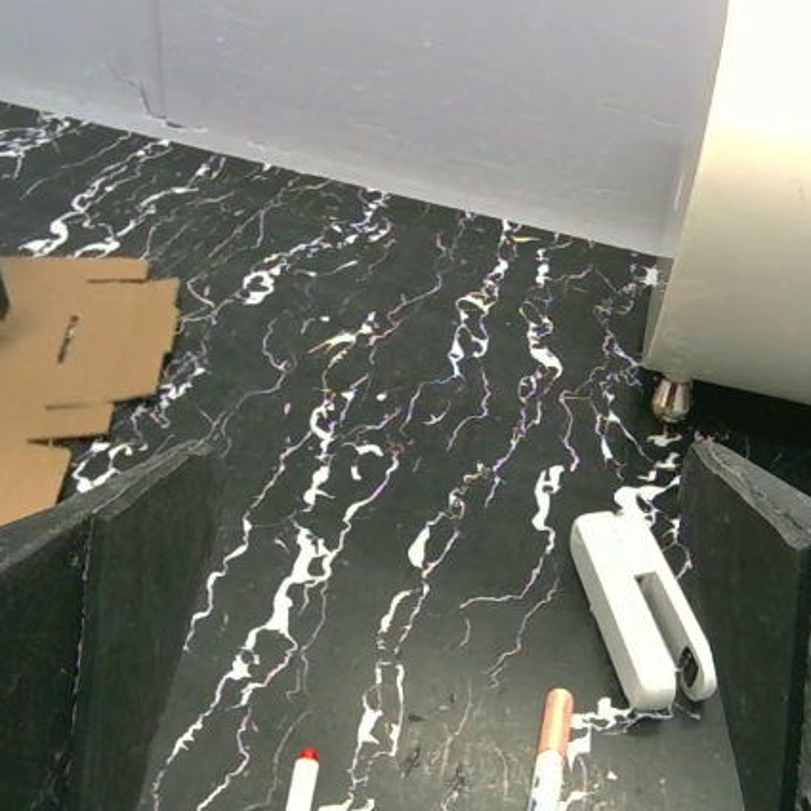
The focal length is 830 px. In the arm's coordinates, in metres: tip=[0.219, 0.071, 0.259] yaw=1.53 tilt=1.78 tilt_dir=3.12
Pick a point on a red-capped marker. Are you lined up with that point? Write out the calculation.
Red-capped marker: at (306, 771)
Where the gripper would land if it went straight down: below the picture
Gap right in the picture ≈ -0.045 m
Gap up in the picture ≈ 0.057 m
Picture right, in the arm's axes = (cos(yaw), sin(yaw)) = (cos(1.53), sin(1.53)) = (0.041, 0.999)
Picture up, in the arm's axes = (-sin(yaw), cos(yaw)) = (-0.999, 0.041)
Move = gap right · picture right + gap up · picture up = -0.045 · (0.041, 0.999) + 0.057 · (-0.999, 0.041) = (-0.059, -0.043) m
New position = tip + move = (0.219, 0.071) + (-0.059, -0.043) = (0.160, 0.028) m
Length of the move = √((-0.059)² + (-0.043)²) = 0.073 m
Lined up (within 0.02 m)? 0.073 ≥ 0.02, so no
